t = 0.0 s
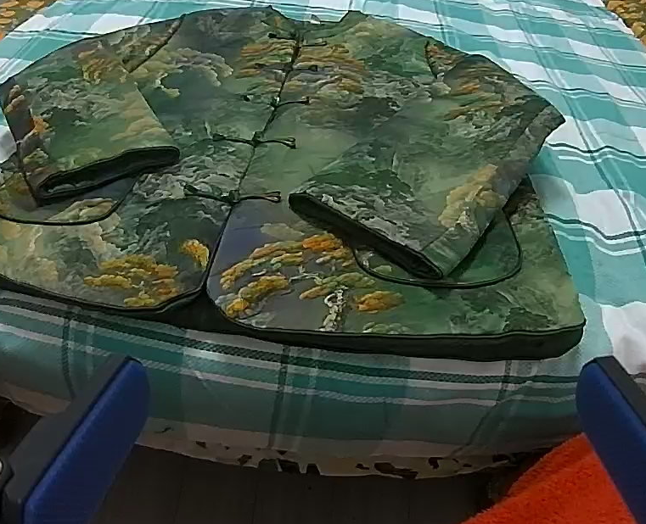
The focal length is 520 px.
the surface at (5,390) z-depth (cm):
38.4
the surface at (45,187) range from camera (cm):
39.5
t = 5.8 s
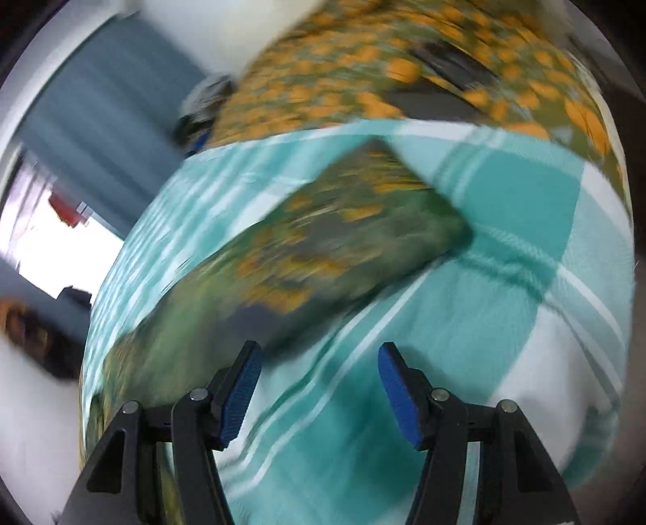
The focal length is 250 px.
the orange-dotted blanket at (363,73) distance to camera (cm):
29.8
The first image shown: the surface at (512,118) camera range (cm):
44.4
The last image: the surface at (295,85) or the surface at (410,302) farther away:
surface at (295,85)
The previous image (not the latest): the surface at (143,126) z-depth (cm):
46.5
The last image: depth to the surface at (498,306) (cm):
9.2
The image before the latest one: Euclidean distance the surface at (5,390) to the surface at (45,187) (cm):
18.1
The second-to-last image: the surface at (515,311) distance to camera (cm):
34.3
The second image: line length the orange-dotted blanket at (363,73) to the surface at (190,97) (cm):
210.2
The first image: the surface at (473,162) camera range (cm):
42.9
